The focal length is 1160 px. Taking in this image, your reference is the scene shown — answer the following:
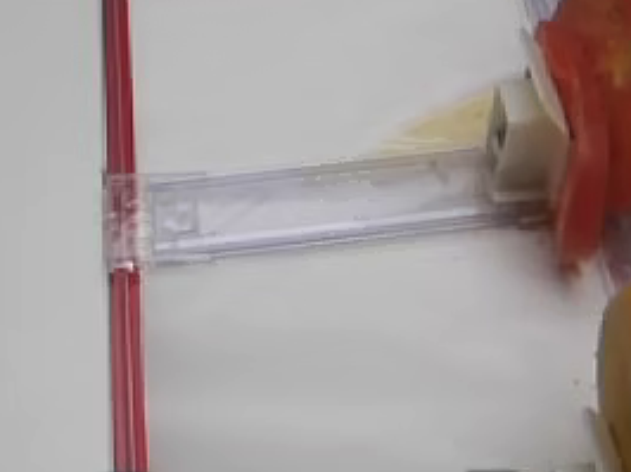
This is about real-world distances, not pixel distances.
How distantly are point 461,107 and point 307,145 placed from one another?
0.194 feet

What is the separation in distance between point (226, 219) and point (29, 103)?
3.75 inches

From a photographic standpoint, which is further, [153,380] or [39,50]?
[39,50]

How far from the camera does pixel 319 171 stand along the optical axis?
416mm

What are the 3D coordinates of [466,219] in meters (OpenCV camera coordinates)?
(0.052, -0.006, 0.402)

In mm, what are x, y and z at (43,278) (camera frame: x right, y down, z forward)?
(-92, 15, 393)

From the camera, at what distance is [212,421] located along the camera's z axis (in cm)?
36.0

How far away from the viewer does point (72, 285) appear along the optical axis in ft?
1.283

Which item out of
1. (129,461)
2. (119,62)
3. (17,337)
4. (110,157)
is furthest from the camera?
(119,62)

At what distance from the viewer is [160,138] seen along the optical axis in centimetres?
42.7

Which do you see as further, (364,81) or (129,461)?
(364,81)

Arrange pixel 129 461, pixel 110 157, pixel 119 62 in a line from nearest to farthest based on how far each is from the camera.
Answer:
pixel 129 461, pixel 110 157, pixel 119 62

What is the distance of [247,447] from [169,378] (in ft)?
0.116

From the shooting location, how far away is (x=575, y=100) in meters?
0.361

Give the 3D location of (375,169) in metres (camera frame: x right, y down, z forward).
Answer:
(0.022, -0.024, 0.416)

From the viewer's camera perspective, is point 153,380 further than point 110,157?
No

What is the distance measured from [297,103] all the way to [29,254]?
114 mm

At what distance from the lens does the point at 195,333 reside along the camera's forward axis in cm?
37.8

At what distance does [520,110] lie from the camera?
0.373 meters

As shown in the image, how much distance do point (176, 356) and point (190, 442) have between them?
0.031 metres

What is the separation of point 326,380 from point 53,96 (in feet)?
0.528

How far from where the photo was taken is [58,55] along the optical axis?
1.489 feet

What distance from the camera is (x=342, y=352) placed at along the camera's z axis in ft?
1.223
